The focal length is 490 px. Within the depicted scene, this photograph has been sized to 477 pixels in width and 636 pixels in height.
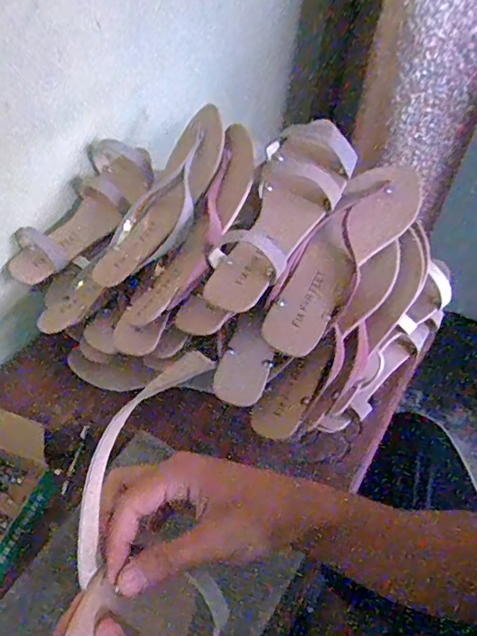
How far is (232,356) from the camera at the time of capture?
49.4 cm

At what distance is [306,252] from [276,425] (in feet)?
0.568

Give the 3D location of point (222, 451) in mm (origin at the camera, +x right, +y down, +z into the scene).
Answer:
(-16, 137, 480)

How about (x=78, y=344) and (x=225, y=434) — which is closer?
(x=225, y=434)

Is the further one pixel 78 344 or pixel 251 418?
pixel 78 344

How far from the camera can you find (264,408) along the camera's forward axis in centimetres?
48.8

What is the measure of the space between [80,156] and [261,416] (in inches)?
15.34

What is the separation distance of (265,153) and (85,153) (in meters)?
0.229

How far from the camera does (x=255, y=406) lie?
48.8 centimetres

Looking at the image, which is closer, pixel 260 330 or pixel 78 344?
pixel 260 330

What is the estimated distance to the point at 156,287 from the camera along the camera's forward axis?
496mm

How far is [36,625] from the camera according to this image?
401 millimetres

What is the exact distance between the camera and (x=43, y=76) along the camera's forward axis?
21.03 inches

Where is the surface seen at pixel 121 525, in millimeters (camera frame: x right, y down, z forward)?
(-68, 122, 266)

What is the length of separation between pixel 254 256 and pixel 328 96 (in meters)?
0.190

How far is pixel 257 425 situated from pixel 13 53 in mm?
436

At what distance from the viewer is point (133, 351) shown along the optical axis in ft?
1.624

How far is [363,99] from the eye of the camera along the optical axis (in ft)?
1.698

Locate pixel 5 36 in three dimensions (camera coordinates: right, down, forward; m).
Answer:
(-0.221, -0.261, 0.484)

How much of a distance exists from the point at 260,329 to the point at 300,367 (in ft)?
0.183

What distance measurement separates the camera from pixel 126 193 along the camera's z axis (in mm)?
581
